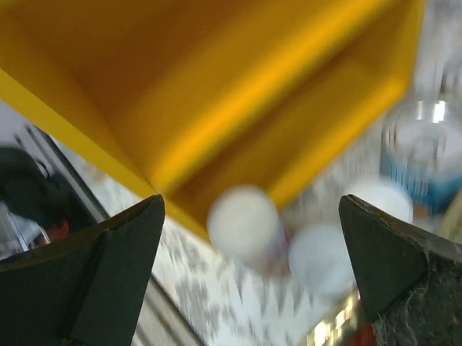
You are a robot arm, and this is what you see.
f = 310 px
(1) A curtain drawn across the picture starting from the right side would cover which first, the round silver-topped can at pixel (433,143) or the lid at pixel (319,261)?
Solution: The round silver-topped can
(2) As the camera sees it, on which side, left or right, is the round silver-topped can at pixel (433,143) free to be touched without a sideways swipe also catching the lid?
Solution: Right
